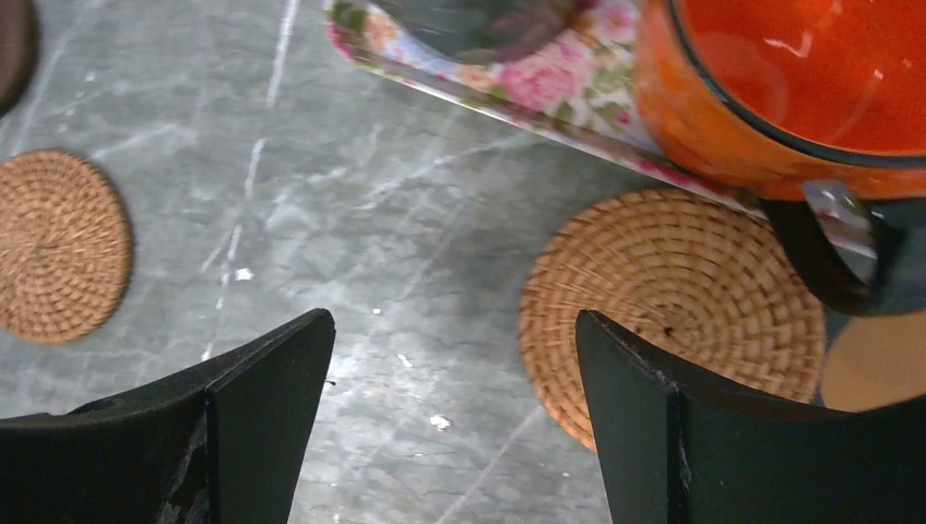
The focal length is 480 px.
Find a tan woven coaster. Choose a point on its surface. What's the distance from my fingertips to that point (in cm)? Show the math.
Where the fingertips would meet: pixel (453, 319), depth ≈ 14.9 cm
Tan woven coaster: pixel (66, 235), depth ≈ 23.2 cm
Ahead = object depth - fingertip depth = 23.2 - 14.9 = 8.3 cm
Right of the fingertips ≈ -19.5 cm
Down from the fingertips ≈ -3.1 cm
Total distance = sqrt(ahead^2 + right^2 + down^2) = sqrt(8.3^2 + (-19.5)^2 + (-3.1)^2) = 21.4 cm
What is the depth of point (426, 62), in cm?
19.3
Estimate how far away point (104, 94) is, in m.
0.231
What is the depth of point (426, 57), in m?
0.193
